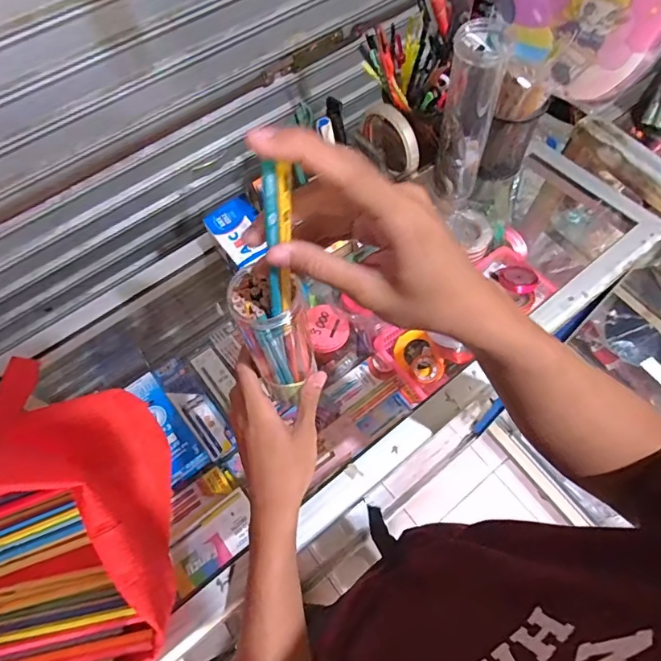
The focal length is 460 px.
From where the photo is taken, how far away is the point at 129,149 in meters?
0.806

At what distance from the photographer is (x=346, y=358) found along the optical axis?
0.717m

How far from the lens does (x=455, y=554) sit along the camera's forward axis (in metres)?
0.434

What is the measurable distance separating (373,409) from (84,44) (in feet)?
2.229

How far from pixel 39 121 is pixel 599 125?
0.807 meters

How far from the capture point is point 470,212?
2.493 ft

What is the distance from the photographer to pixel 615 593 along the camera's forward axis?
278 mm

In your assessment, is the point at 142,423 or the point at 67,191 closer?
the point at 142,423

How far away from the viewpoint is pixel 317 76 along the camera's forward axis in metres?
0.953

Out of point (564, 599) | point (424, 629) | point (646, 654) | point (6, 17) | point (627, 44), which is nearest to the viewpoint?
point (646, 654)

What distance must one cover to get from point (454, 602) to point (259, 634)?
0.514 ft

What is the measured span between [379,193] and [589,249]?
710 millimetres

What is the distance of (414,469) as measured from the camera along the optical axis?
125.9 centimetres

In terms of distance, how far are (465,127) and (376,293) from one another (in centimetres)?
36.1

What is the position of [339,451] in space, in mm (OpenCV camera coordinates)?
(13, 175, 663)

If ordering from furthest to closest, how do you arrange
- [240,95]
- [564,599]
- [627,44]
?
[240,95]
[627,44]
[564,599]

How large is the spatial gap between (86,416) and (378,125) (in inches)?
18.43

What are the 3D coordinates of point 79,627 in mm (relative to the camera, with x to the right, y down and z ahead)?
(-214, 253, 391)

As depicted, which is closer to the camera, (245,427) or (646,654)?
(646,654)

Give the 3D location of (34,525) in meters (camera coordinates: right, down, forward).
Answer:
(-0.269, 0.178, 0.419)

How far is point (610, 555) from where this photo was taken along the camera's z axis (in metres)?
0.306

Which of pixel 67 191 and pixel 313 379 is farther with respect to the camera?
pixel 67 191

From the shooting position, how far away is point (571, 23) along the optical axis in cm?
47.7
